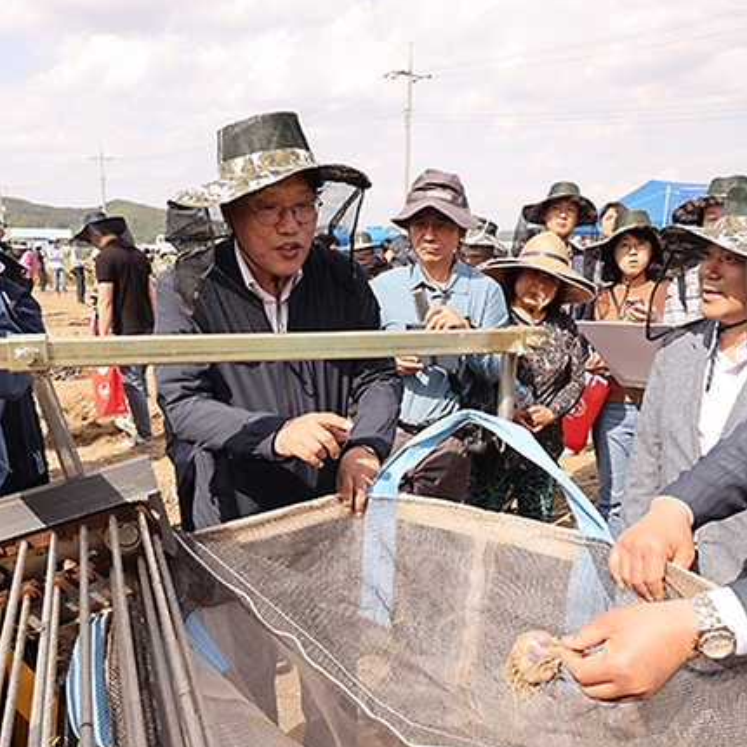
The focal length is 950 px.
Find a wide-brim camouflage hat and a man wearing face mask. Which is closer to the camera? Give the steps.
Wide-brim camouflage hat: pixel (263, 160), depth ≈ 183.5 cm
Man wearing face mask: pixel (730, 367), depth ≈ 208.6 cm
Comparison: 183.5 < 208.6
Answer: wide-brim camouflage hat
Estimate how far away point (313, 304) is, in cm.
201.5
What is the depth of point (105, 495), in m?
1.395
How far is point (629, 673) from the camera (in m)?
1.106
